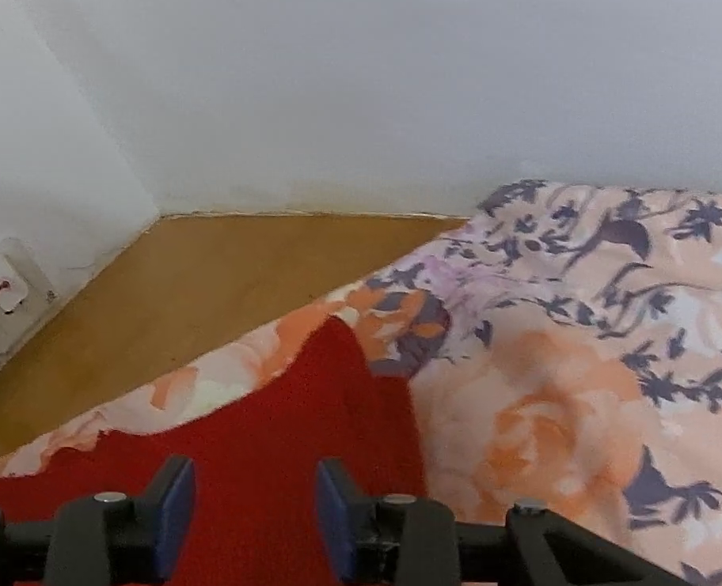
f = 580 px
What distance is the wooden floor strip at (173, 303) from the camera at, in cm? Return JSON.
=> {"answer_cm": 46.6}
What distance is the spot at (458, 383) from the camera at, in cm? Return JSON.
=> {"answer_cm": 26.2}
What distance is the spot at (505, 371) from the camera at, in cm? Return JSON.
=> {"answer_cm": 25.1}
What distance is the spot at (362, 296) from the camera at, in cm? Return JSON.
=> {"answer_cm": 33.7}
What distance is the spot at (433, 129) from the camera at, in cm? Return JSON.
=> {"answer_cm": 34.8}
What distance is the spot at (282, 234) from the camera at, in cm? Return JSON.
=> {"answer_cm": 47.8}
